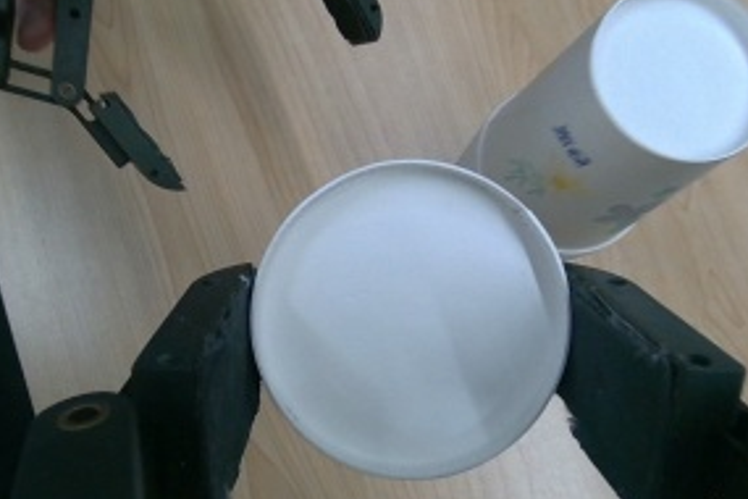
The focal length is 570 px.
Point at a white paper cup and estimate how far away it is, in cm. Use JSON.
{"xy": [652, 101], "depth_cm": 15.3}
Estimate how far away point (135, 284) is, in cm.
31.2
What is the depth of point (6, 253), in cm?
31.2
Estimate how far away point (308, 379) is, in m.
0.093
